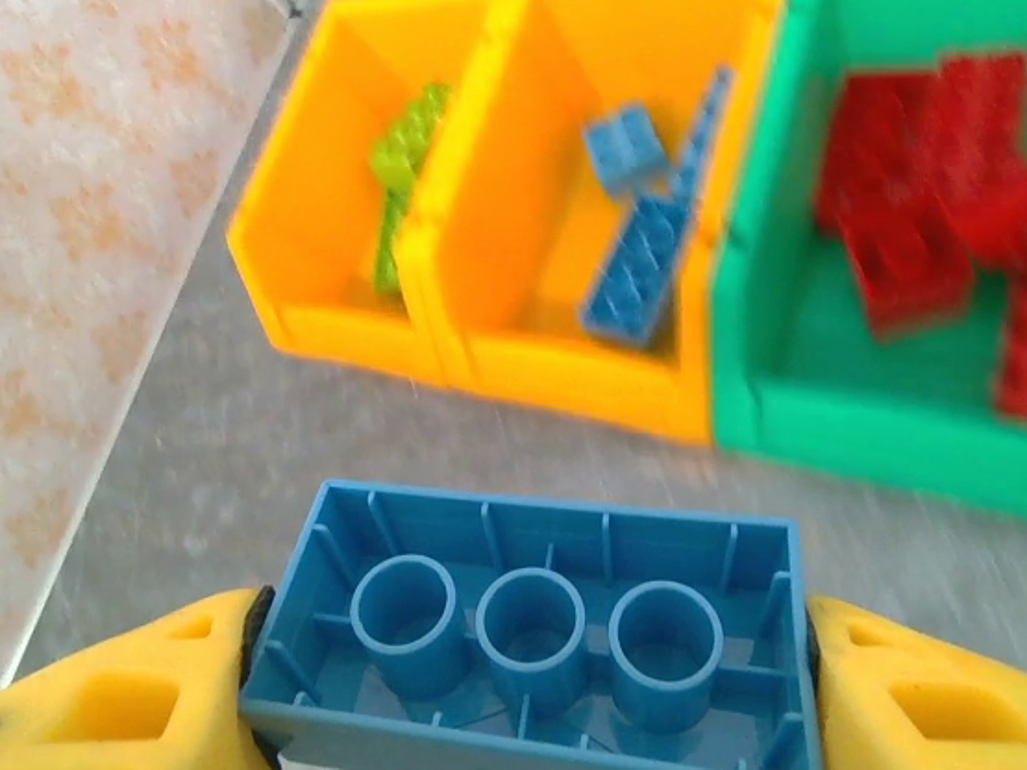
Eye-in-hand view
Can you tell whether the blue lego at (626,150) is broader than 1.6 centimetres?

Yep.

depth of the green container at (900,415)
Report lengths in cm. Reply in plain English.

The green container at (900,415) appears at a camera distance of 21.6 centimetres.

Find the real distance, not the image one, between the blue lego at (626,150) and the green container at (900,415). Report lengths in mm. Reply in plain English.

The distance from the blue lego at (626,150) to the green container at (900,415) is 173 millimetres.

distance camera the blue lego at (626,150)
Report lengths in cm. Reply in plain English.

The z-distance from the camera to the blue lego at (626,150) is 32.8 centimetres.

